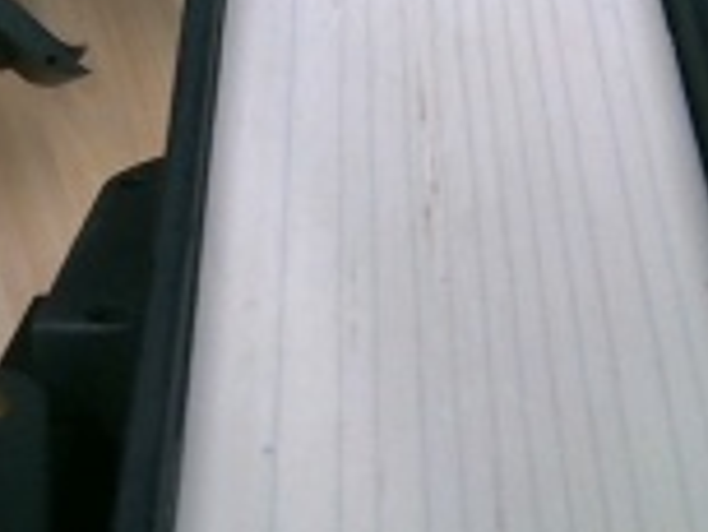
Operator: If you measured from the camera, would the point at (16, 298) or the point at (525, 154) be closer?
Robot: the point at (525, 154)
Operator: What distance is the point at (321, 122) from the camera at?
Robot: around 77 mm
Operator: In the actual world, the point at (358, 117) is how far from the point at (321, 122)?
Robot: around 3 mm
Operator: How far is the point at (224, 6) from me, looking through this camera?
Robot: around 81 mm
Operator: In this picture, how far from the camera is the point at (395, 270)?
Robot: around 72 mm
